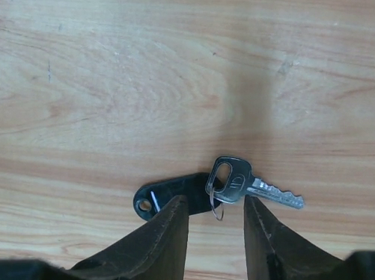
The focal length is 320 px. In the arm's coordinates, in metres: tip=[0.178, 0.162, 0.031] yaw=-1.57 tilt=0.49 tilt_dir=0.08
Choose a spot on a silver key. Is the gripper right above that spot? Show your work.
Silver key: pixel (254, 184)
Where the gripper would land: (206, 185)
Offset right in the picture ≈ 0.025 m
Offset up in the picture ≈ 0.001 m
Picture right, in the arm's axes = (cos(yaw), sin(yaw)) = (cos(-1.57), sin(-1.57)) = (0.001, -1.000)
Picture up, in the arm's axes = (-sin(yaw), cos(yaw)) = (1.000, 0.001)
Move = offset right * picture right + offset up * picture up = 0.025 * (0.001, -1.000) + 0.001 * (1.000, 0.001) = (0.001, -0.025) m
Goal = tip + move = (0.178, 0.162) + (0.001, -0.025) = (0.179, 0.137) m
Distance to move = sqrt(0.001^2 + (-0.025)^2) = 0.025 m
Lined up (within 0.02 m)? 0.025 >= 0.02, so no
